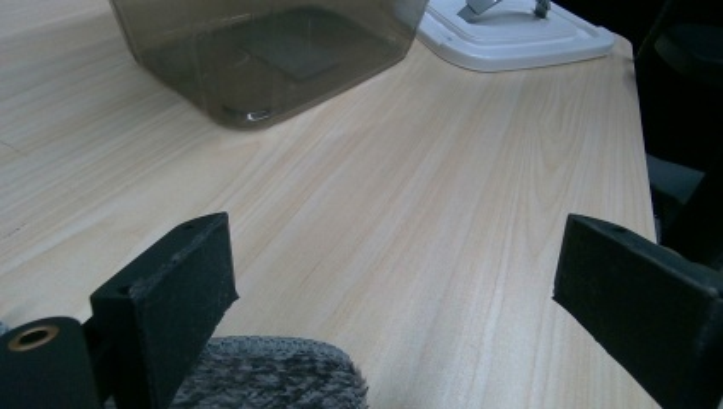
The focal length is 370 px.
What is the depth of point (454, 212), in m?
0.21
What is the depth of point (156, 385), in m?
0.06
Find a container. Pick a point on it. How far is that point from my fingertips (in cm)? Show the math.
Where the fingertips would meet: at (393, 229), depth ≈ 11.4 cm
Container: at (256, 57), depth ≈ 18.9 cm
Ahead = object depth - fingertip depth = 18.9 - 11.4 = 7.5 cm
Right of the fingertips ≈ -6.4 cm
Down from the fingertips ≈ -8.3 cm
Total distance = sqrt(ahead^2 + right^2 + down^2) = sqrt(7.5^2 + (-6.4)^2 + (-8.3)^2) = 12.9 cm
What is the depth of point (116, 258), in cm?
15.7
